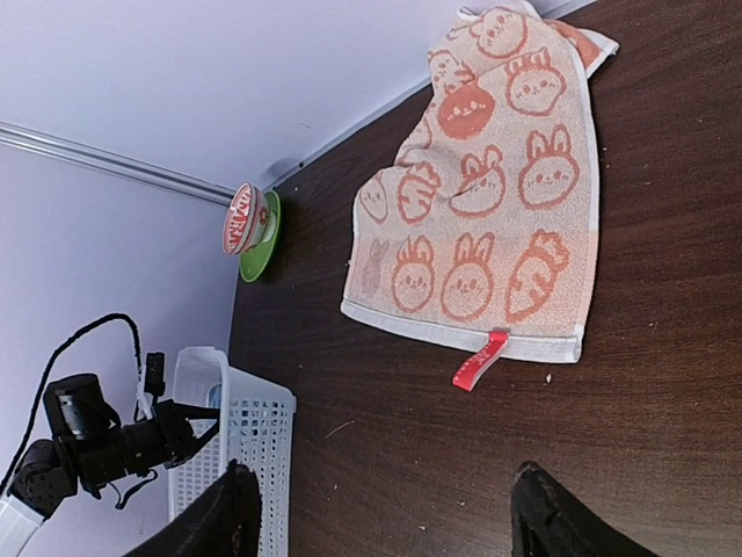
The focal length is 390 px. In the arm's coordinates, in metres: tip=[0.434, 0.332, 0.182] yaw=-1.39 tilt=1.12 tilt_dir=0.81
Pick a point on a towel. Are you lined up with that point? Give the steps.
Towel: pixel (475, 232)
Where the gripper would land if it went straight down: (603, 439)
Offset right in the picture: about -0.069 m
Offset up in the picture: about 0.158 m
Picture right, in the arm's axes = (cos(yaw), sin(yaw)) = (cos(-1.39), sin(-1.39)) = (0.180, -0.984)
Picture up, in the arm's axes = (-sin(yaw), cos(yaw)) = (0.984, 0.180)
Move = offset right * picture right + offset up * picture up = -0.069 * (0.180, -0.984) + 0.158 * (0.984, 0.180) = (0.143, 0.096) m
Goal = tip + move = (0.434, 0.332) + (0.143, 0.096) = (0.577, 0.428) m
Length of the move = sqrt(0.143^2 + 0.096^2) = 0.172 m
Lined up (within 0.02 m)? 0.172 >= 0.02, so no
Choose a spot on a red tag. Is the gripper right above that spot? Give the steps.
Red tag: pixel (478, 364)
Where the gripper would land if it went straight down: (603, 439)
Offset right in the picture: about -0.066 m
Offset up in the picture: about 0.056 m
Picture right, in the arm's axes = (cos(yaw), sin(yaw)) = (cos(-1.39), sin(-1.39)) = (0.180, -0.984)
Picture up, in the arm's axes = (-sin(yaw), cos(yaw)) = (0.984, 0.180)
Move = offset right * picture right + offset up * picture up = -0.066 * (0.180, -0.984) + 0.056 * (0.984, 0.180) = (0.043, 0.075) m
Goal = tip + move = (0.434, 0.332) + (0.043, 0.075) = (0.477, 0.407) m
Length of the move = sqrt(0.043^2 + 0.075^2) = 0.086 m
Lined up (within 0.02 m)? 0.086 >= 0.02, so no
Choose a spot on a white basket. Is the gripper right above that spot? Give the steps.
White basket: pixel (259, 409)
Where the gripper would land if it went straight down: (603, 439)
Offset right in the picture: about -0.328 m
Offset up in the picture: about 0.040 m
Picture right, in the arm's axes = (cos(yaw), sin(yaw)) = (cos(-1.39), sin(-1.39)) = (0.180, -0.984)
Picture up, in the arm's axes = (-sin(yaw), cos(yaw)) = (0.984, 0.180)
Move = offset right * picture right + offset up * picture up = -0.328 * (0.180, -0.984) + 0.040 * (0.984, 0.180) = (-0.020, 0.330) m
Goal = tip + move = (0.434, 0.332) + (-0.020, 0.330) = (0.414, 0.662) m
Length of the move = sqrt((-0.020)^2 + 0.330^2) = 0.331 m
Lined up (within 0.02 m)? 0.331 >= 0.02, so no
